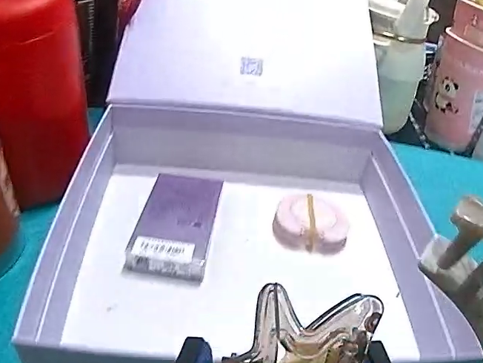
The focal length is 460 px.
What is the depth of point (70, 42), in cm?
26.7
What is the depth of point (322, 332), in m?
0.108
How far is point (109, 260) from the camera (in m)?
0.280
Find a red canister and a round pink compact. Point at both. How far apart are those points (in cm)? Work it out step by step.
Red canister: pixel (19, 33), depth ≈ 22.9 cm
Round pink compact: pixel (307, 221), depth ≈ 32.3 cm
Gap in the image plane ≈ 21.4 cm
Depth gap = 32.3 - 22.9 = 9.4 cm
Total distance = sqrt(gap in the image plane^2 + depth gap^2) = sqrt(21.4^2 + 9.4^2) = 23.4 cm
